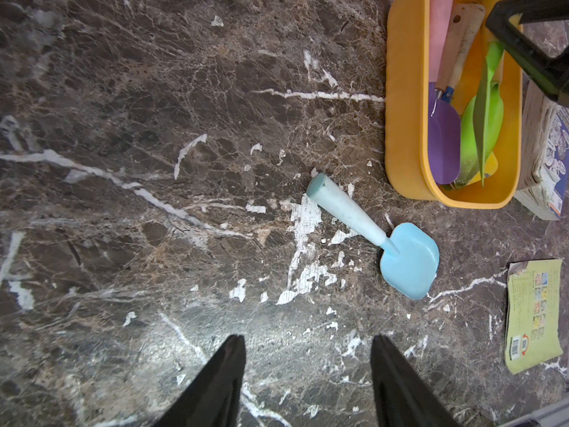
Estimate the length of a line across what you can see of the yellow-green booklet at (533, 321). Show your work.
Actual size ≈ 17.7 cm
Edges: (533, 261), (533, 365)
Size in pixels = 365 - 261 = 104 px
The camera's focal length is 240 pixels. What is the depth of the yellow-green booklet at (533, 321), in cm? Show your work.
Depth = focal length × actual size / size in pixels = 240 × 17.7 / 104 = 40.8 cm
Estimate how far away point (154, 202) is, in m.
0.184
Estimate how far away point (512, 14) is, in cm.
17.6
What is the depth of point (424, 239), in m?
0.286
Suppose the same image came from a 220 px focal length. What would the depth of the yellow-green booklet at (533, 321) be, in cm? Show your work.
Depth = focal length × actual size / size in pixels = 220 × 17.7 / 104 = 37.4 cm
